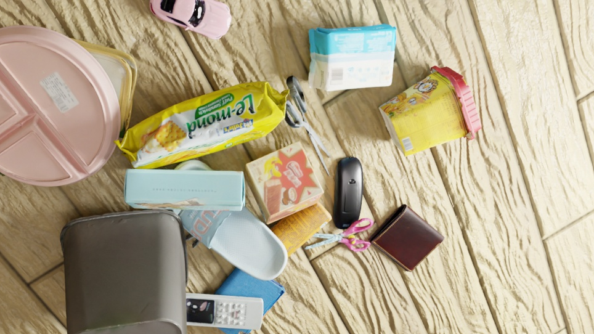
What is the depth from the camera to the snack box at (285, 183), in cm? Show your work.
Opposite edges: (252, 191), (312, 165)
True size across the view ≈ 10.5 cm
Size in the image = √((312 − 252)² + (191 − 165)²) = 65 px
Focal length ≈ 570 px
Distance from the camera = focal length × true size ÷ size in the image = 570 × 10.5 ÷ 65 = 92.1 cm
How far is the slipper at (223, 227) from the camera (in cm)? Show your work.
Opposite edges: (175, 167), (280, 274)
True size across the view ≈ 24.1 cm
Size in the image = √((280 − 175)² + (274 − 167)²) = 150 px
Distance from the camera = focal length × true size ÷ size in the image = 570 × 24.1 ÷ 150 = 91.6 cm
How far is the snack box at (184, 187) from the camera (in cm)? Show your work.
Opposite edges: (124, 188), (245, 191)
True size across the view ≈ 17.9 cm
Size in the image = √((245 − 124)² + (191 − 188)²) = 121 px
Distance from the camera = focal length × true size ÷ size in the image = 570 × 17.9 ÷ 121 = 84.3 cm
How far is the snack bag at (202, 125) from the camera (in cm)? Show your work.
Opposite edges: (118, 147), (287, 92)
True size across the view ≈ 26.1 cm
Size in the image = √((287 − 118)² + (147 − 92)²) = 178 px
Distance from the camera = focal length × true size ÷ size in the image = 570 × 26.1 ÷ 178 = 83.6 cm
